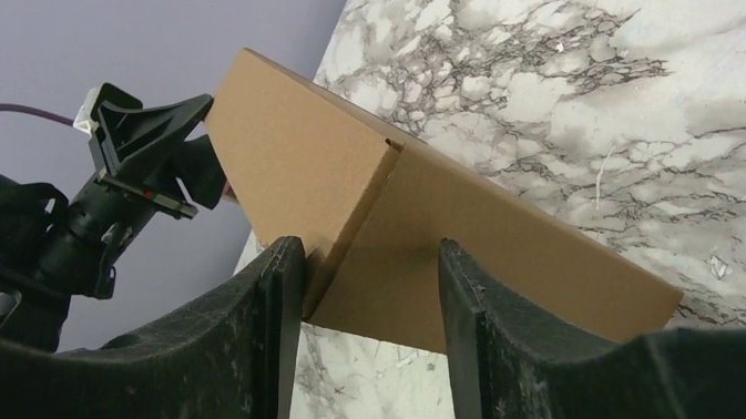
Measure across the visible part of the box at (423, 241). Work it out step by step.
Actual span ~ 5.8 cm
Endpoints: (372, 338), (463, 168)
Apparent span = sqrt((463 - 372)**2 + (338 - 168)**2) = 193 px
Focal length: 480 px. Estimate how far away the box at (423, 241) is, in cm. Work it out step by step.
Depth = focal length * actual span / apparent span = 480 * 5.8 / 193 = 14.4 cm
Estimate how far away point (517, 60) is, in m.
0.375
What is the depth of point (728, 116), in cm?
23.8
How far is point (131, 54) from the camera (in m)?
0.656
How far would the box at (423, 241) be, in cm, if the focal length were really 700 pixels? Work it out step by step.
Depth = focal length * actual span / apparent span = 700 * 5.8 / 193 = 21.0 cm
